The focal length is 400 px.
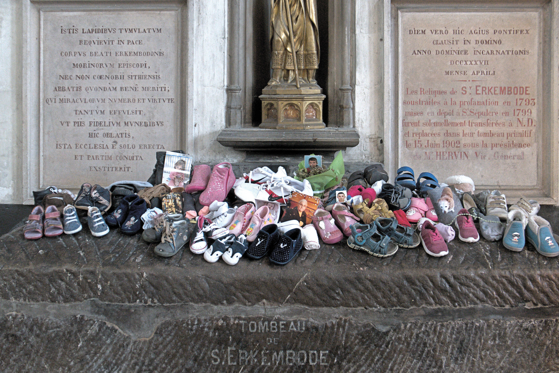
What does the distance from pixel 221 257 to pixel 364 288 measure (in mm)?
726

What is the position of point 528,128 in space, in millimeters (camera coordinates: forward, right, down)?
(3457, 2155, -499)

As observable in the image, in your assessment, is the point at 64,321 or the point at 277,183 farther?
the point at 277,183

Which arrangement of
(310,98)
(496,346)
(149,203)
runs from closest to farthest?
(496,346)
(149,203)
(310,98)

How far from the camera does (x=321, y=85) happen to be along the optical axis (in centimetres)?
388

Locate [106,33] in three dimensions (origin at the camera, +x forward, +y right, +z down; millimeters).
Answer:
(3559, -1538, -1368)

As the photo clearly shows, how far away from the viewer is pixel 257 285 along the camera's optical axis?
76.2 inches

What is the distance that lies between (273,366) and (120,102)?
2708 millimetres

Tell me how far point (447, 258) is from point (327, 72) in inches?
90.7

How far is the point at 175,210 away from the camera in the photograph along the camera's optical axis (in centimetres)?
238

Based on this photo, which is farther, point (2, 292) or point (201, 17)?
point (201, 17)

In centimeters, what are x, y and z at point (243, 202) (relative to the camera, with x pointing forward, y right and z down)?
(254, -23, 10)

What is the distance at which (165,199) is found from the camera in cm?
243

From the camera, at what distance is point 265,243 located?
2088 millimetres

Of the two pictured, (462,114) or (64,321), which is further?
(462,114)

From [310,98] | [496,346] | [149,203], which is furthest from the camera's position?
[310,98]

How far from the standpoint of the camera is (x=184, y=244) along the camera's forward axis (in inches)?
85.3

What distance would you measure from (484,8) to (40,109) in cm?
401

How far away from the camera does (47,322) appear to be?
195 centimetres

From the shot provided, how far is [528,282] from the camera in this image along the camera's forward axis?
6.35 feet

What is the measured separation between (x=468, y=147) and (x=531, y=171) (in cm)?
58

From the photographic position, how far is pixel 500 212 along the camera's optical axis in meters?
2.28

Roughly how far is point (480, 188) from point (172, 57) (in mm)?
2937
